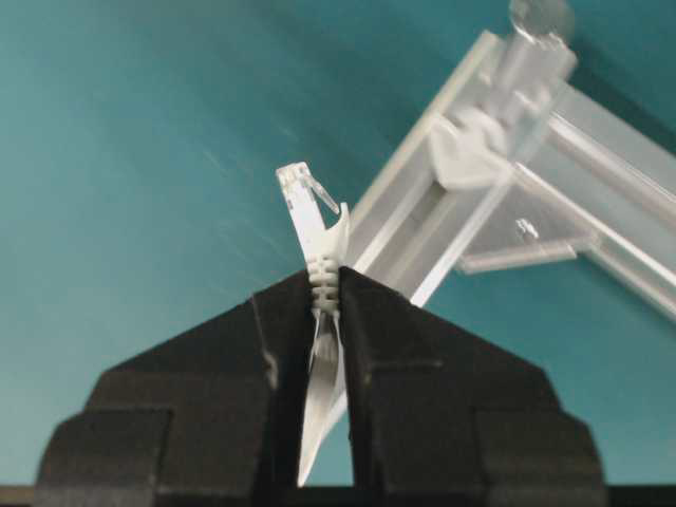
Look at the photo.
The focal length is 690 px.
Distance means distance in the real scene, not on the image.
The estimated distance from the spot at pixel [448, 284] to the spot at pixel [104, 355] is 11.5 cm.
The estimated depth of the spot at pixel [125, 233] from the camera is 23.0 cm.
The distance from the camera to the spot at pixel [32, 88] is 23.9 cm.
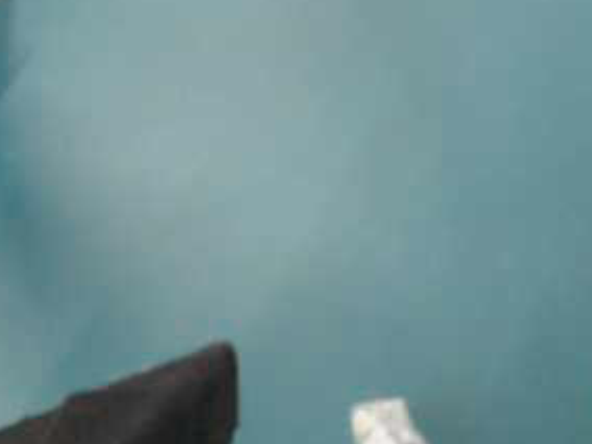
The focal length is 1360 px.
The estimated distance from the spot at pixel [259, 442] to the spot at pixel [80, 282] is 4.0 cm.
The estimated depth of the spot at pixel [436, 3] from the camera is 24.5 cm.
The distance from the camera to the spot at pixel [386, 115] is 23.4 cm.
